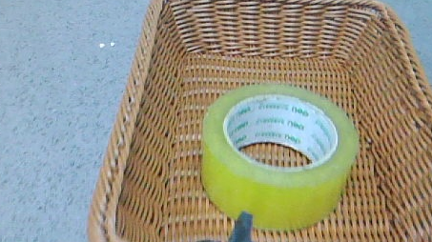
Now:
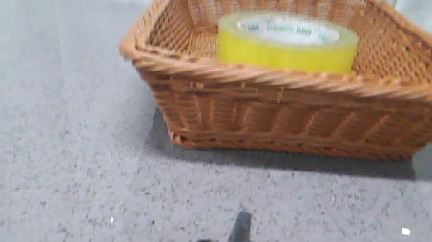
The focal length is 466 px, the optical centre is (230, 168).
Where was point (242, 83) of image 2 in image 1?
out of view
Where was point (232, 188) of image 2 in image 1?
out of view
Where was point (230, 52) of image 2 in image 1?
[214, 170]
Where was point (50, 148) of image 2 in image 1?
out of view
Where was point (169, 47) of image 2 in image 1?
[150, 138]
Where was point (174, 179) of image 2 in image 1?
out of view
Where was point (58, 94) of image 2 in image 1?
[36, 197]
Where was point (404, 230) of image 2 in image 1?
out of view
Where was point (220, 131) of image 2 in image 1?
out of view
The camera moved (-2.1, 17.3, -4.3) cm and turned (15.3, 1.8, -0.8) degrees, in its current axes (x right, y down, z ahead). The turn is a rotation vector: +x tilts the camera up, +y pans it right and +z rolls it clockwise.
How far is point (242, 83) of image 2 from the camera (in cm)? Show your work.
In image 1: out of view, so can't triangulate
Depth ≈ 26.5 cm
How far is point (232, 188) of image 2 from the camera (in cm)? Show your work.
In image 1: out of view, so can't triangulate
Depth ≈ 27.9 cm
